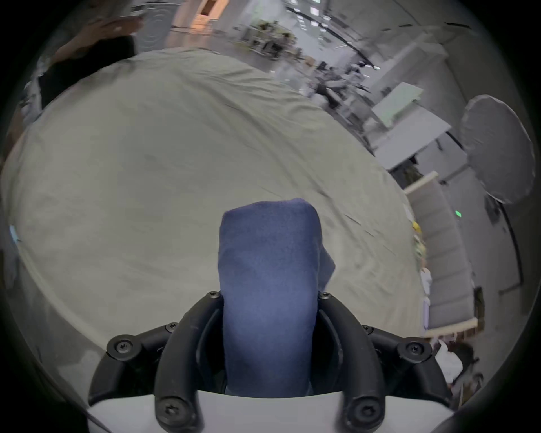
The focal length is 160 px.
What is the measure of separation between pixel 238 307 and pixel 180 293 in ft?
0.382

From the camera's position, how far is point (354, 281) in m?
0.298

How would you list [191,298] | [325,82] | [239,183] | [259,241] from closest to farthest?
[259,241] < [191,298] < [239,183] < [325,82]

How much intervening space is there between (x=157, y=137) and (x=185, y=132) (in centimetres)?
5.3

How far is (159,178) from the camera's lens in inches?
7.37

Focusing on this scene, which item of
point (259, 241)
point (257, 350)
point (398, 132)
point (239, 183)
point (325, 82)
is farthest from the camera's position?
point (325, 82)

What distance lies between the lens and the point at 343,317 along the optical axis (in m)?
0.067

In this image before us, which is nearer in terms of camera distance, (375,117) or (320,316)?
(320,316)

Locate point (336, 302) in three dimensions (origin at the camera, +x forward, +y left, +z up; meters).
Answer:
(0.081, -0.039, -0.051)

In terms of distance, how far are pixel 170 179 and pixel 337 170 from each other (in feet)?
1.455

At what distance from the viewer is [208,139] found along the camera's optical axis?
0.255 m

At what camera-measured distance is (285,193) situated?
292 millimetres

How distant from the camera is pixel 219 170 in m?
0.241

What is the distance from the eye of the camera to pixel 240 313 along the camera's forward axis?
0.077m

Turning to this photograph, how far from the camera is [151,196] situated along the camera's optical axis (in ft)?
0.569

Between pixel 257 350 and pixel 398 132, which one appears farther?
pixel 398 132

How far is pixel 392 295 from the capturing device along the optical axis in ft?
1.231

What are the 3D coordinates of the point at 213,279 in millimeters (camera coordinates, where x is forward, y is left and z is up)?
(178, 69, -75)

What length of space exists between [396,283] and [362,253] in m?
0.255

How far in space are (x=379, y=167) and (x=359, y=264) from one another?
832 mm

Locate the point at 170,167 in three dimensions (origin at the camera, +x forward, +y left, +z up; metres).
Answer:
(0.201, 0.149, 0.075)

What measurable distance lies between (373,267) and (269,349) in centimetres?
41.0

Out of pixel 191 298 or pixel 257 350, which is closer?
pixel 257 350
